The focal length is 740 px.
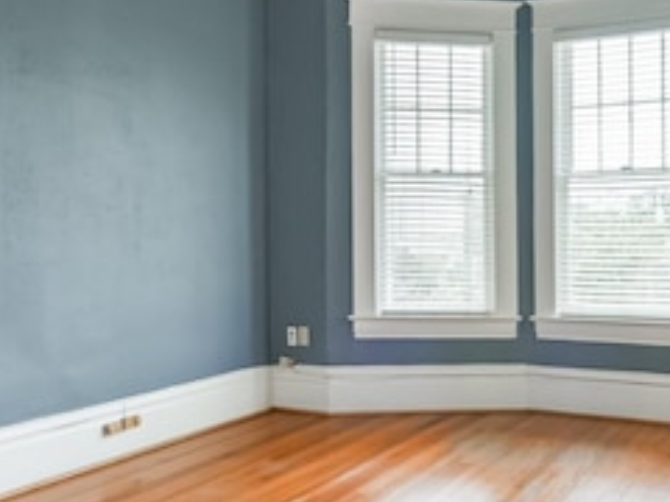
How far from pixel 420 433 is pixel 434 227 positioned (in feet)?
4.08

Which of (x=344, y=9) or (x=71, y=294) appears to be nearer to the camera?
(x=71, y=294)

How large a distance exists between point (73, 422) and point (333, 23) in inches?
103

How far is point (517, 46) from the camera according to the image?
4.37 metres

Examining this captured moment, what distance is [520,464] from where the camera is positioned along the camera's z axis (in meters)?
3.43

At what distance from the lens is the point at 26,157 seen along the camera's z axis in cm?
370

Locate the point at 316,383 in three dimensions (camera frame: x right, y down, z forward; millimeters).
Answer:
(-50, 811, 4726)

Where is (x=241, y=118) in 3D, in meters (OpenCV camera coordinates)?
(-0.50, -0.82, 4.75)

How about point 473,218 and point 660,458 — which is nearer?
point 660,458

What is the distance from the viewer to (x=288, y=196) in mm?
4852

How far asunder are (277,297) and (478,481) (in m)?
2.04

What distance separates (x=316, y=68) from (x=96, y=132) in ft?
4.53

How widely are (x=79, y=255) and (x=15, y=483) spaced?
1.04 meters

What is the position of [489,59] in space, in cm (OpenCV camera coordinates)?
(98, -118, 441)

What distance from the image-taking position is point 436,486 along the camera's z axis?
10.6 feet

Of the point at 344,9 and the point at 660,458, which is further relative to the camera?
the point at 344,9

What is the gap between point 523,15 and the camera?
4360 millimetres

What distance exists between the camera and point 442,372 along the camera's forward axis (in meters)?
4.52

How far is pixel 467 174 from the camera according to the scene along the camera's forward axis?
4464 millimetres

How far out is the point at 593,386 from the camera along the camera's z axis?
4152 mm

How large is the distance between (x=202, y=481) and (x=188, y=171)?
1722 millimetres
